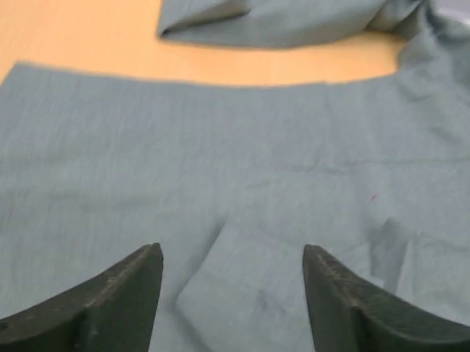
### What's the left-right separation from the fingertips to the shirt located at column 255, row 307 in centimetres?
1.1 to the right

### Advance the TCP 2 centimetres along its approach direction: would it remain short of the shirt located at column 255, row 307? Answer yes or no.
Yes

